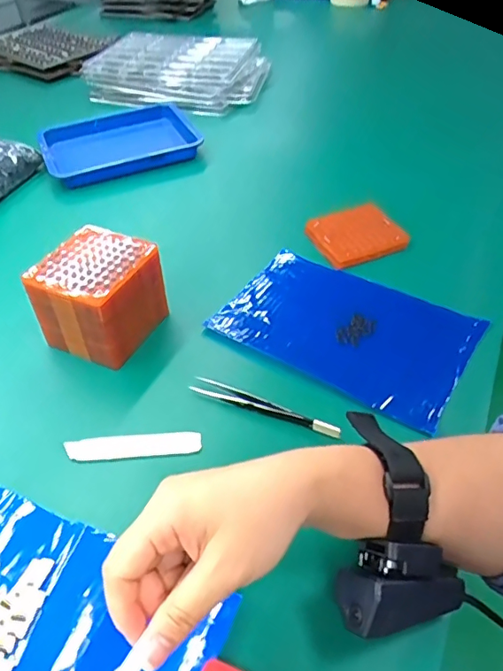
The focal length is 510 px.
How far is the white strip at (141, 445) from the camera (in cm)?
39.5
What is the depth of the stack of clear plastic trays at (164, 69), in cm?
91.2
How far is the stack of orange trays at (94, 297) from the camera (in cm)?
46.4
